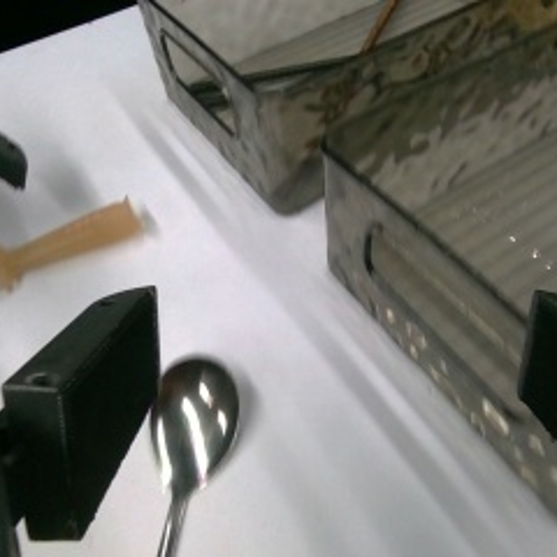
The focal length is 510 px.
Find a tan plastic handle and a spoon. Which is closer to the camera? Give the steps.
Tan plastic handle: pixel (110, 226), depth ≈ 26.3 cm
Spoon: pixel (196, 404), depth ≈ 19.7 cm
Depths: 19.7 < 26.3
Answer: spoon
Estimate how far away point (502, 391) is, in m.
0.17
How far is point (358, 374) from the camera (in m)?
0.21
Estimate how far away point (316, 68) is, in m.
0.35
